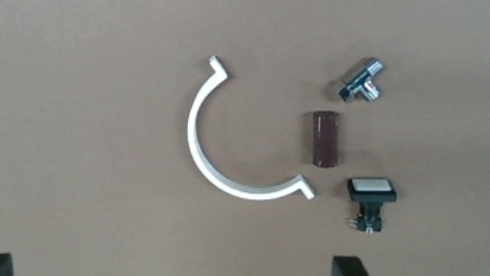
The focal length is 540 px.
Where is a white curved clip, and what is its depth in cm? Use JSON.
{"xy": [234, 188], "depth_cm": 63.5}
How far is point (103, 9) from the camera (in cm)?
63.2
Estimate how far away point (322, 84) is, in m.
0.625
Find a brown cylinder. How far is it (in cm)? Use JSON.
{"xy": [323, 119], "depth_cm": 60.9}
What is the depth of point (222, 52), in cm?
62.9
